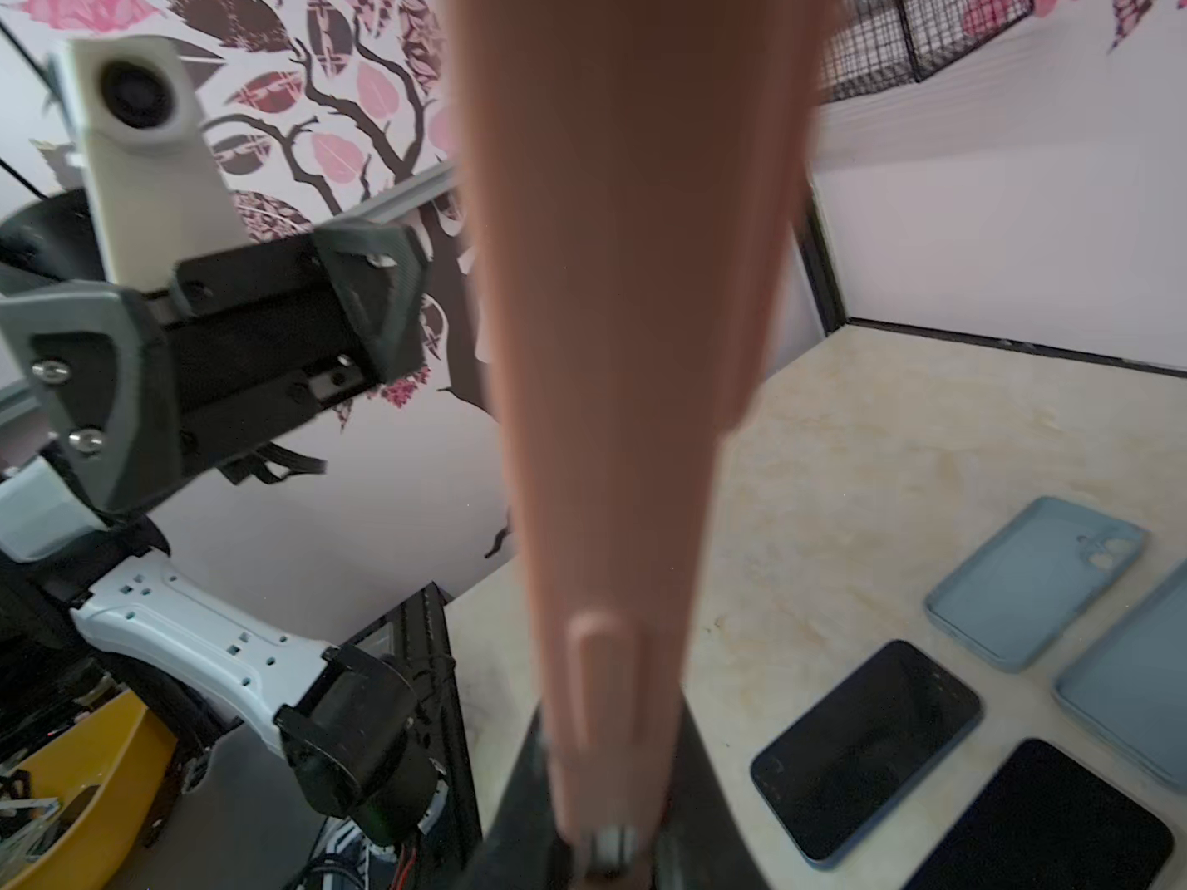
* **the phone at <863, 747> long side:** 144 mm
